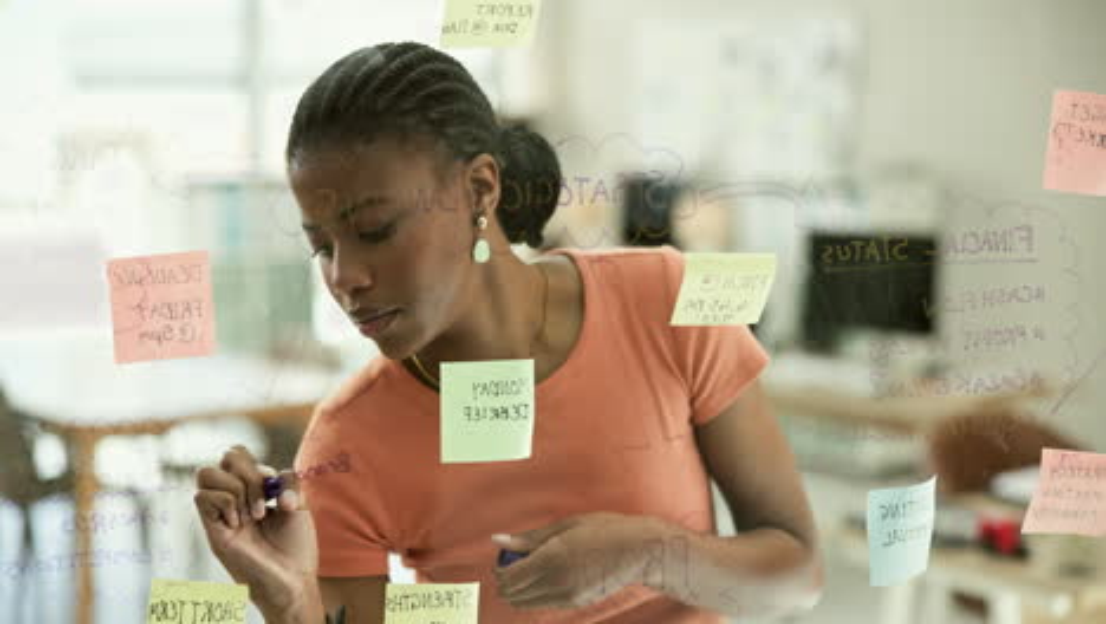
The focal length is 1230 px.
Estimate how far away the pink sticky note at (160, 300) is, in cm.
113.0
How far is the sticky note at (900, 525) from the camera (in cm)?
138.9
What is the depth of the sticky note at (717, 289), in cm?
127.0
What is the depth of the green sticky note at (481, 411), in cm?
119.8
